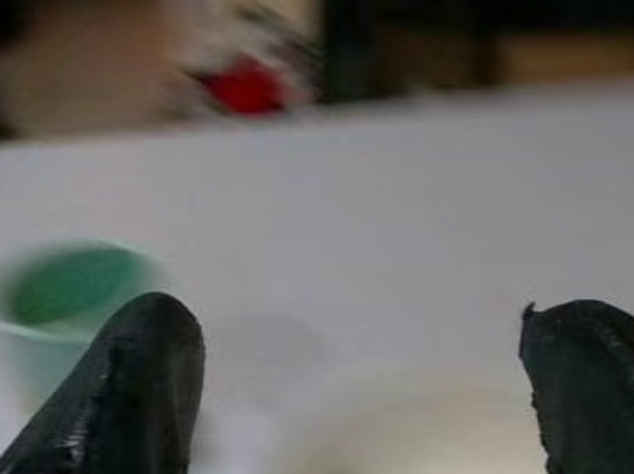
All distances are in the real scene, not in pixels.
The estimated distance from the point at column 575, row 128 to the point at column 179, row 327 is 87cm.
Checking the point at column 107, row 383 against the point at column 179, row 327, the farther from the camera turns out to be the point at column 179, row 327.
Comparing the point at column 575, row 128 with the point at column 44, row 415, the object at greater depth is the point at column 575, row 128.
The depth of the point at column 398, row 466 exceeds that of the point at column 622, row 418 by 25cm.
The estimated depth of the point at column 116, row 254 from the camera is 35cm.
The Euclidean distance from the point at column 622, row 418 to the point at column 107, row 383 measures 5cm.
